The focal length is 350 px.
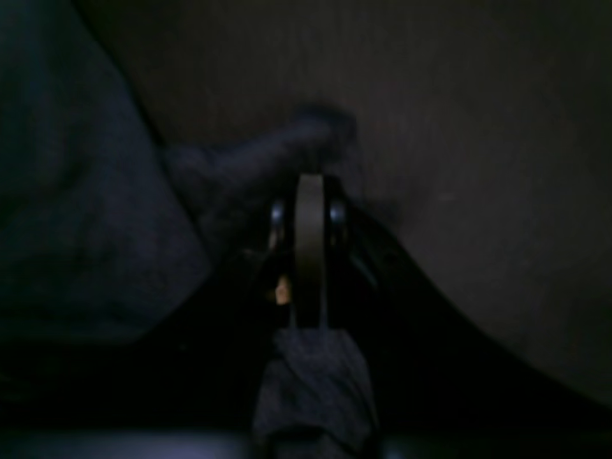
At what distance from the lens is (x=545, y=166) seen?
0.499 feet

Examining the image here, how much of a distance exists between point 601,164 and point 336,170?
0.122 metres

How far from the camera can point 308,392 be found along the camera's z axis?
0.563ft

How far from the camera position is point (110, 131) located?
0.139m

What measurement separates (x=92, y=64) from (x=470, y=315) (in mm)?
195

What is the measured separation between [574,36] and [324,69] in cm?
10.5

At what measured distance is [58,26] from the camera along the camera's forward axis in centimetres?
13.2

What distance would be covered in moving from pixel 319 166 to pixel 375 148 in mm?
25

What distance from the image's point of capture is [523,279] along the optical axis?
0.540 feet

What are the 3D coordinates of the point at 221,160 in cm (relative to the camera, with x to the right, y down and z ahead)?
(-3.4, -2.8, 14.4)

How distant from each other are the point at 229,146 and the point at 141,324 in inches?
3.51

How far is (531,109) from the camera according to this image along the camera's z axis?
0.146 meters

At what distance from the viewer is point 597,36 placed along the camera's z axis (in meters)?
0.140

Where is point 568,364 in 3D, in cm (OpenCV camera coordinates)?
(13.7, 7.0, 17.7)

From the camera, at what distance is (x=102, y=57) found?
0.133m

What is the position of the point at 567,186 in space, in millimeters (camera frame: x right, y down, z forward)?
(119, -20, 155)

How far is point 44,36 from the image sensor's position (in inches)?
5.19

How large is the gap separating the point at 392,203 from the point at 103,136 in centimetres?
12.1
